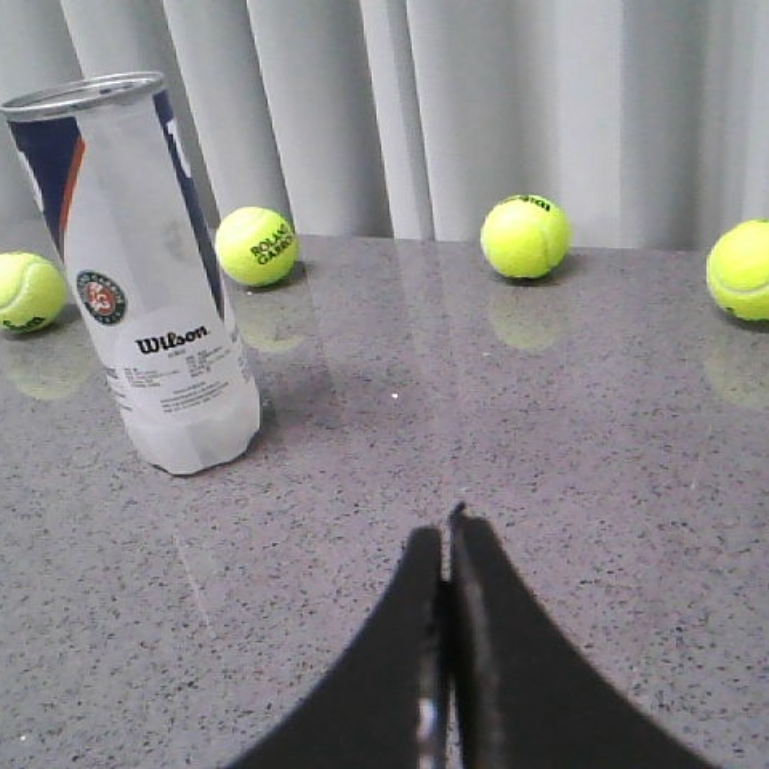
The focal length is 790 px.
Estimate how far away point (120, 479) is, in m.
0.45
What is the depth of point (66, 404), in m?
0.55
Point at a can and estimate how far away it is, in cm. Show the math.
Position in the image: (98, 143)
Edge pixels: (74, 294), (213, 252)
Apparent size = sqrt((213 - 74)^2 + (294 - 252)^2) = 145 px
Real size: about 6.8 cm
Depth = focal length * real size / apparent size = 790 * 6.8 / 145 = 37.0 cm
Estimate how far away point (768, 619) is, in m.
0.31
